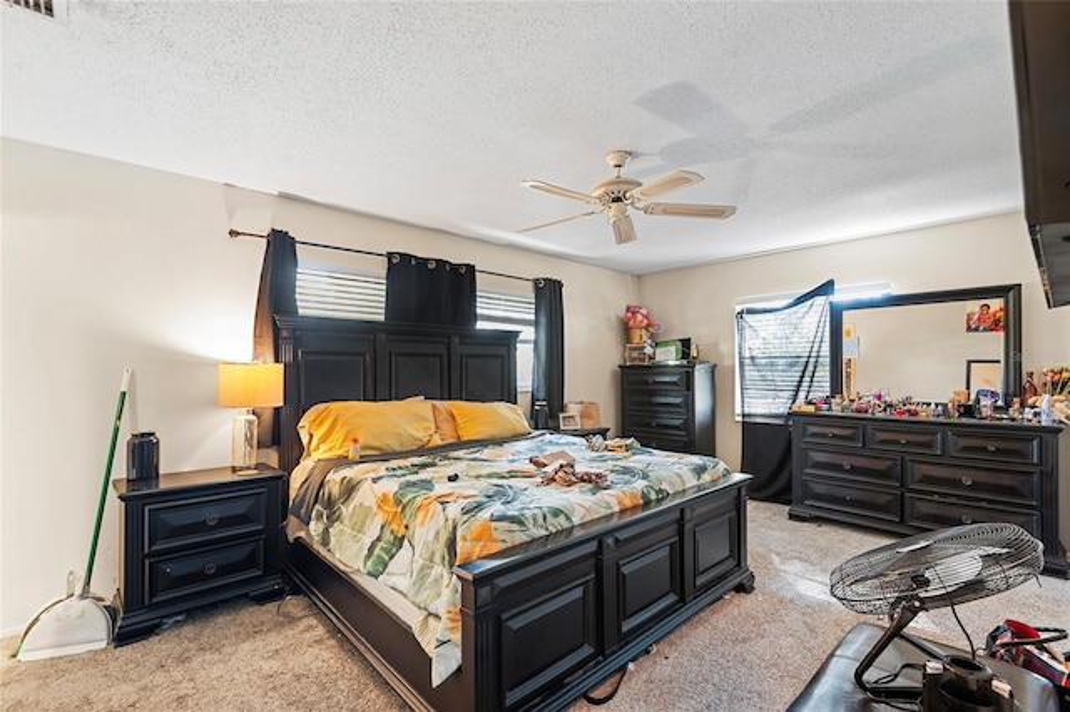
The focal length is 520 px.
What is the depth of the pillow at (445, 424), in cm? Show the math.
Endpoints: (439, 401), (449, 442)
Physical size ≈ 30.9 cm
Size in the image = √((449 − 439)² + (442 − 401)²) = 42 px
Distance = focal length × physical size ÷ size in the image = 520 × 30.9 ÷ 42 = 382.6 cm
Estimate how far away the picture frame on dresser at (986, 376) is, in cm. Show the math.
Endpoints: (972, 359), (972, 399)
Physical size ≈ 29.9 cm
Size in the image = 399 − 359 = 40 px
Distance = focal length × physical size ÷ size in the image = 520 × 29.9 ÷ 40 = 388.7 cm
